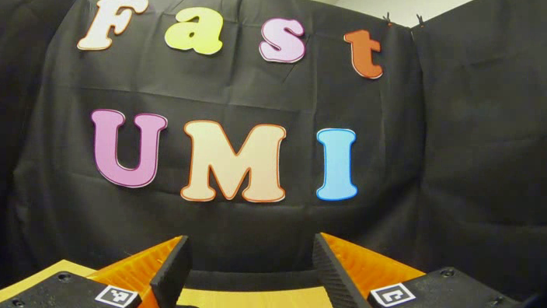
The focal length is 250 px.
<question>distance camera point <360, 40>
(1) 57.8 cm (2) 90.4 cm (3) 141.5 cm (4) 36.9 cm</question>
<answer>2</answer>
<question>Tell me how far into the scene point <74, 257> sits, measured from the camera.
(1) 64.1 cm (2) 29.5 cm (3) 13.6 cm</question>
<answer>1</answer>
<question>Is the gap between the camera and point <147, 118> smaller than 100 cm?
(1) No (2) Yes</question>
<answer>2</answer>
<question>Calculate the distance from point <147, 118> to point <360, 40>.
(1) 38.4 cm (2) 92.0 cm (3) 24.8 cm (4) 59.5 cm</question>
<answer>2</answer>
